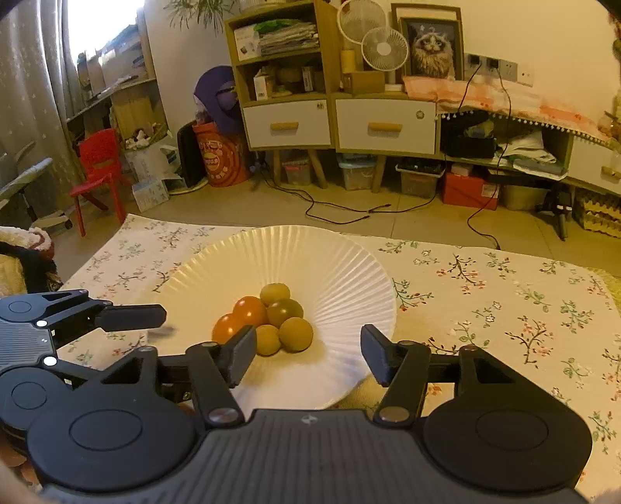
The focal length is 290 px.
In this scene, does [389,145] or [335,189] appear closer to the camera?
[389,145]

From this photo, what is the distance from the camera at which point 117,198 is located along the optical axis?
1.234m

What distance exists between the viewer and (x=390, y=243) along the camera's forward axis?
32.9 centimetres

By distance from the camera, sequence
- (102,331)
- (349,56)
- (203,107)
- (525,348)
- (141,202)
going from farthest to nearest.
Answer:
(141,202) → (203,107) → (349,56) → (102,331) → (525,348)

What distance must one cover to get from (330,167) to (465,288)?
3.428 ft

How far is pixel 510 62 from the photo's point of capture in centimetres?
74.0

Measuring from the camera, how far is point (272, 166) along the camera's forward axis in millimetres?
1236

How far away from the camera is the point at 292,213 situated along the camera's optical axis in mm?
1091

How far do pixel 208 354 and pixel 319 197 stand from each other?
1117 mm

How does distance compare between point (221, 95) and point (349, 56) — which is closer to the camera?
point (349, 56)

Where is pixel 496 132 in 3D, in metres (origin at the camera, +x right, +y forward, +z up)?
(0.677, 0.802, 0.477)

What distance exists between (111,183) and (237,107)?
761 millimetres

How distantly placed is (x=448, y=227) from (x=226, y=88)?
108.2 centimetres

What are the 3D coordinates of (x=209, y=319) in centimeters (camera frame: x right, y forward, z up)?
(-9.3, 25.9, -5.2)

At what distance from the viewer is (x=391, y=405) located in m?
0.060

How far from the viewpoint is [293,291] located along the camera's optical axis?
0.282 meters

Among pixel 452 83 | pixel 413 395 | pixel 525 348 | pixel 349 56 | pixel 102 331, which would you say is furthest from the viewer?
pixel 349 56

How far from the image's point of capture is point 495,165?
83.0 cm

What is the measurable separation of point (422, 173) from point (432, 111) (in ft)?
0.790

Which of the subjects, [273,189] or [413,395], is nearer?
[413,395]

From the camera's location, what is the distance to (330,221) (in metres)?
1.021

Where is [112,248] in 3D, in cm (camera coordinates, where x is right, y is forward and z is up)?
(-34.6, 42.6, 2.8)

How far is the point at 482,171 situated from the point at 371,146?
1.450ft
